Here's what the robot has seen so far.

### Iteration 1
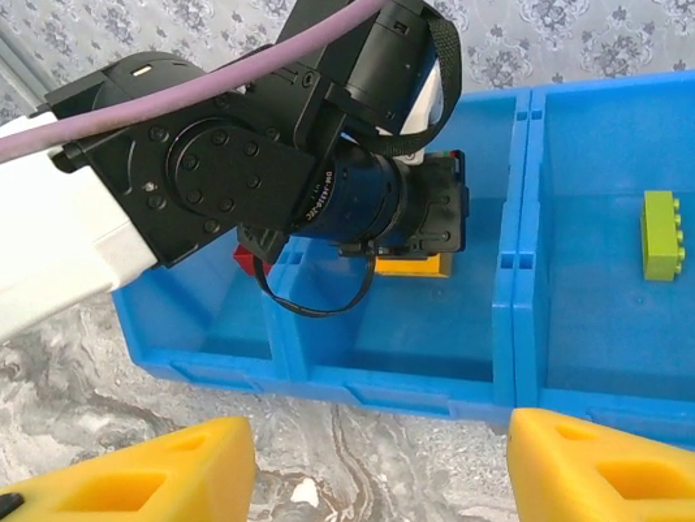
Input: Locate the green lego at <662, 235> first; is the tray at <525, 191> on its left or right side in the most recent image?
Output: Left.

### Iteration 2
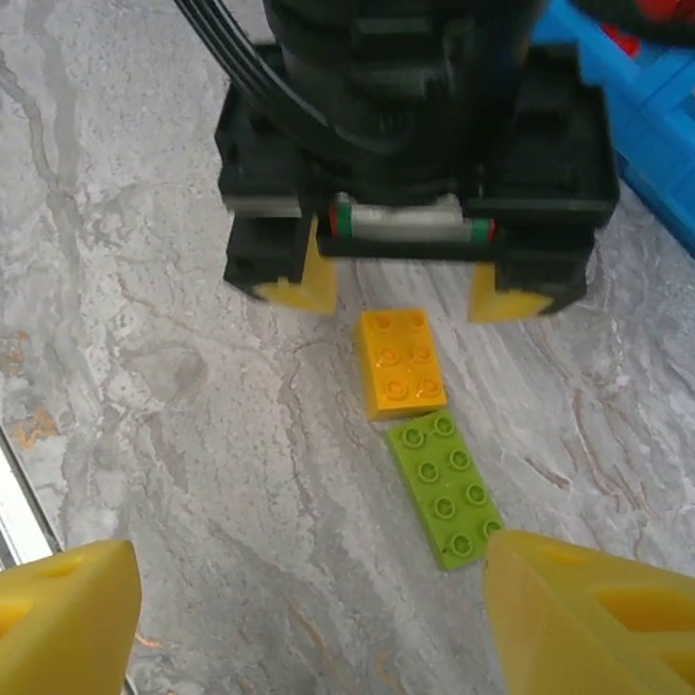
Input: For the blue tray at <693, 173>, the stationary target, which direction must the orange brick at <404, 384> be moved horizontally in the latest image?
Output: Right.
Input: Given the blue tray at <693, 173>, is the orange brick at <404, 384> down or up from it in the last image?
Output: Down.
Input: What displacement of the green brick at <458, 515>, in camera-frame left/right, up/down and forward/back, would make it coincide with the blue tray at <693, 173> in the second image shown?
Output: Right 14.1 centimeters; up 16.3 centimeters; forward 5.6 centimeters.
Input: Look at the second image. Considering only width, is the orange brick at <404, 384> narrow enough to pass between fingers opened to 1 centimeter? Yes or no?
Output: No.
